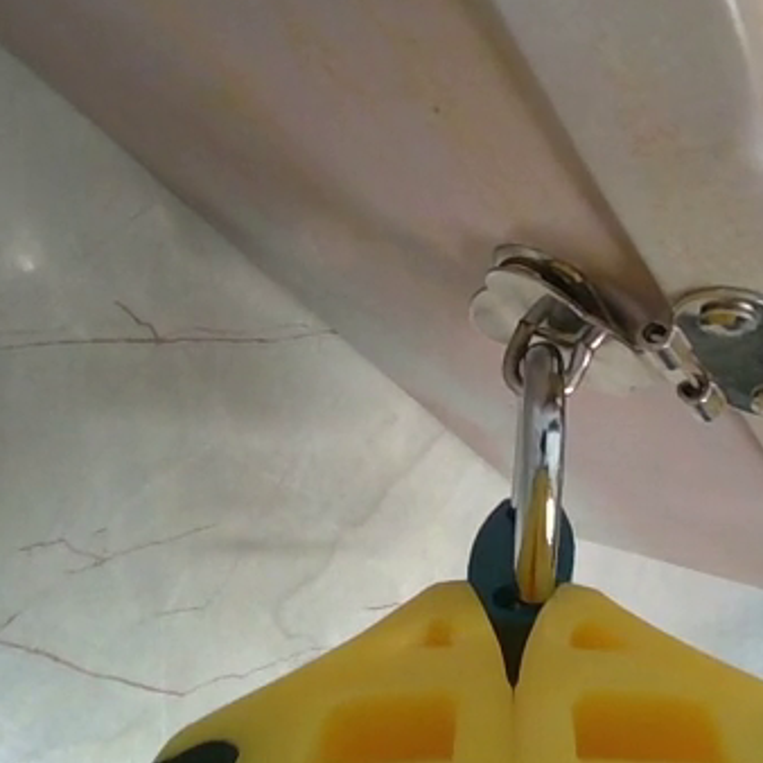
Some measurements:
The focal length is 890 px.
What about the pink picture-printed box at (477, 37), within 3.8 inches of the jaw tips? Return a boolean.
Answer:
true
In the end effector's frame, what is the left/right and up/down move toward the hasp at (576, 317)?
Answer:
right 0.2 inches, up 1.3 inches
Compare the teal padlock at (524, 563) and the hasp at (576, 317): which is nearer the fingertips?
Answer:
the teal padlock
